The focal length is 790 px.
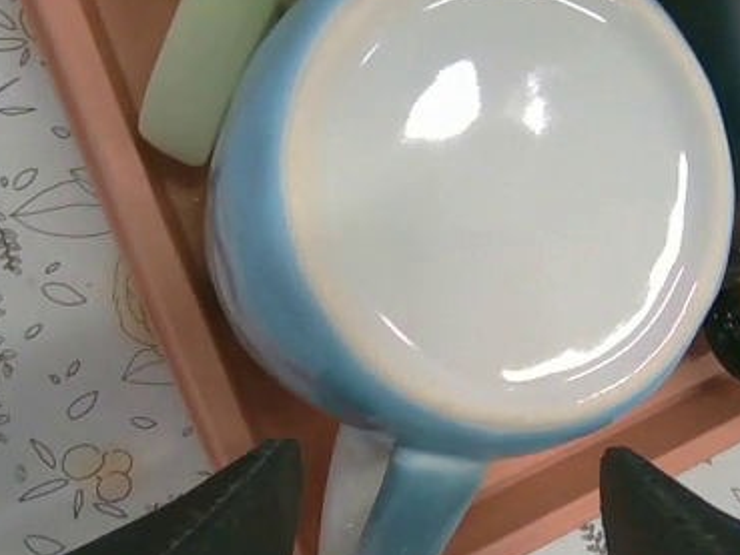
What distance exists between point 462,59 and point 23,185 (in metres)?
0.130

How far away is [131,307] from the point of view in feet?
0.673

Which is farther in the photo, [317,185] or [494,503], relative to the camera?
[494,503]

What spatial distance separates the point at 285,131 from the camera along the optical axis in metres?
0.109

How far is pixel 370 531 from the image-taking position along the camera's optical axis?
0.132 m

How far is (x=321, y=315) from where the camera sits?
0.109m

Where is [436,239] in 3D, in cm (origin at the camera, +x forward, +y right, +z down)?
(11.2, 1.0, -0.5)

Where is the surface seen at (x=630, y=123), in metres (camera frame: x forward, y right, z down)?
(0.119, 0.040, -0.023)

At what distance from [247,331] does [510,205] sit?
48 mm

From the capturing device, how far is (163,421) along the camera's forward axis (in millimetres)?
205

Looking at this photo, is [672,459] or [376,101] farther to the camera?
[672,459]

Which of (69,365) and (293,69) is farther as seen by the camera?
(69,365)

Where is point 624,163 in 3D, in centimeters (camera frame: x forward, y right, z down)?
(11.8, 3.9, -1.7)

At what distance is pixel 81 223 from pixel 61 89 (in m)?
0.032

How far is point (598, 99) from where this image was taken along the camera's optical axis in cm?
11.8

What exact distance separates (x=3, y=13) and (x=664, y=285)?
0.167 metres

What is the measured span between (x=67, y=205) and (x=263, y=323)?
0.104m

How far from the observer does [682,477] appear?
239 millimetres

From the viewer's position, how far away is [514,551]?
0.186 meters

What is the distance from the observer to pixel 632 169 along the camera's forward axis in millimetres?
119

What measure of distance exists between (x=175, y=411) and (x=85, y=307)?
0.111 feet
